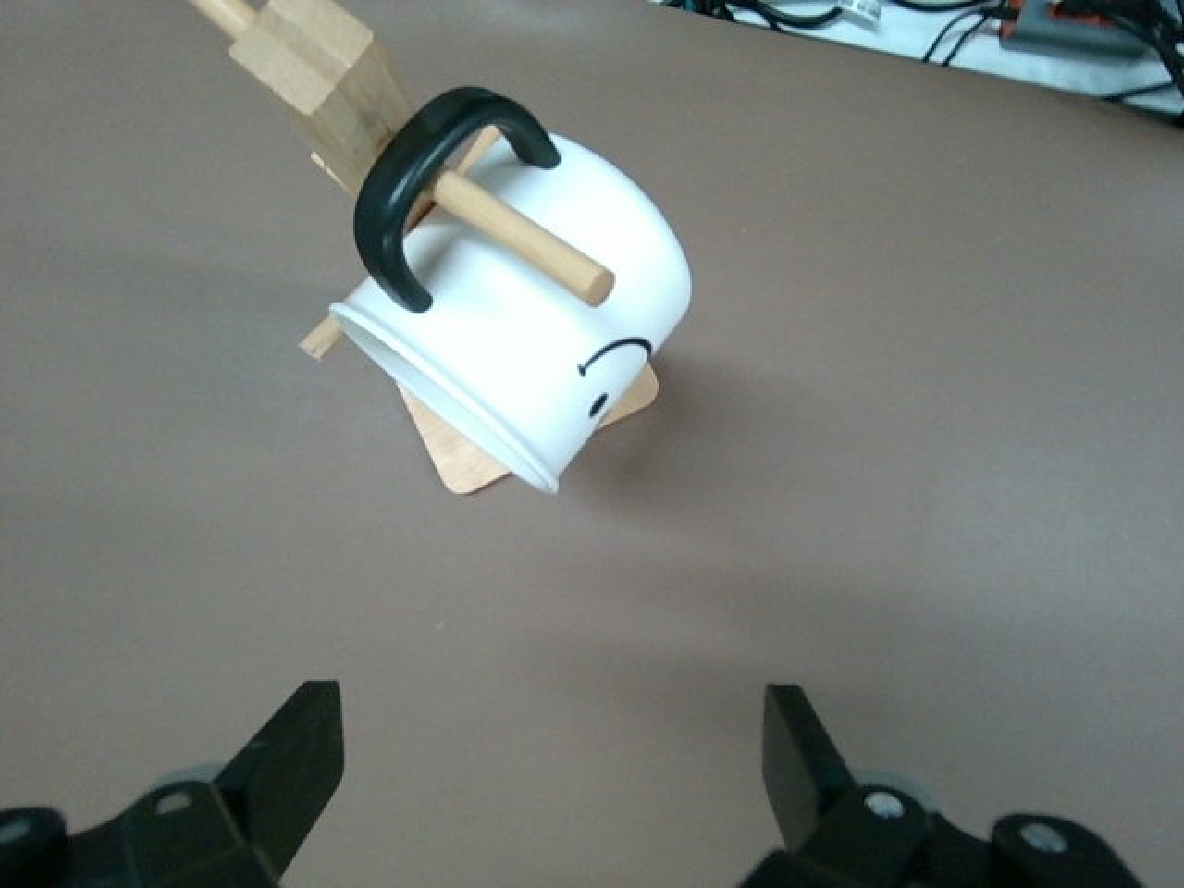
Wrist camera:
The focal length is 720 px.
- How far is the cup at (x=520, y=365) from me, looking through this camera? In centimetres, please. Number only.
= 20.5
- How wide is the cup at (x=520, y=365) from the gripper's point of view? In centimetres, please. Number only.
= 10.1
